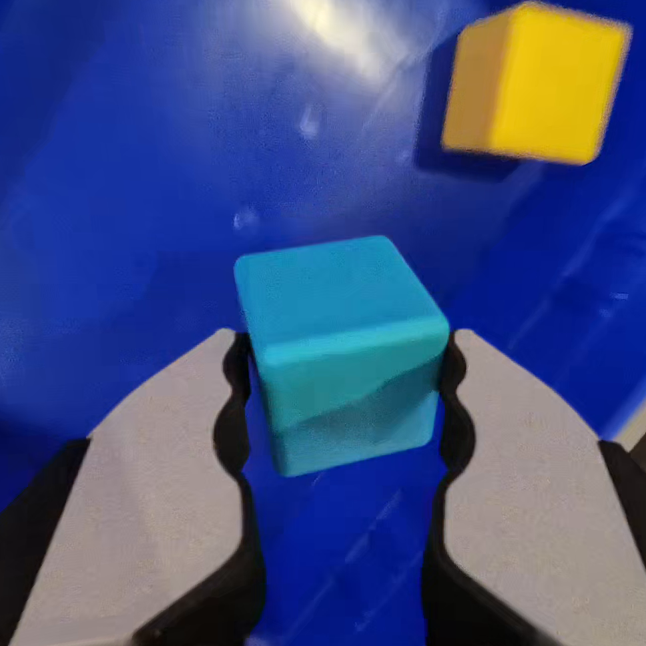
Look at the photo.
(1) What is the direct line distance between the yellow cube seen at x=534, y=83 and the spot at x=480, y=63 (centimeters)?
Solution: Roughly 2.1 cm.
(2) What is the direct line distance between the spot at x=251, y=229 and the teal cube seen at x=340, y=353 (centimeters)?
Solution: Roughly 11.4 cm.
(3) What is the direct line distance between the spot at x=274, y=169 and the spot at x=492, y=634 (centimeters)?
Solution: Roughly 17.7 cm.
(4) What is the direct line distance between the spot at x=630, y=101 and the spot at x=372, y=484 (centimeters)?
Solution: Roughly 18.0 cm.
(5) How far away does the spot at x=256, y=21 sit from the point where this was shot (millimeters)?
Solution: Roughly 193 mm.
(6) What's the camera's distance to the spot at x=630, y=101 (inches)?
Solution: Roughly 8.2 in.
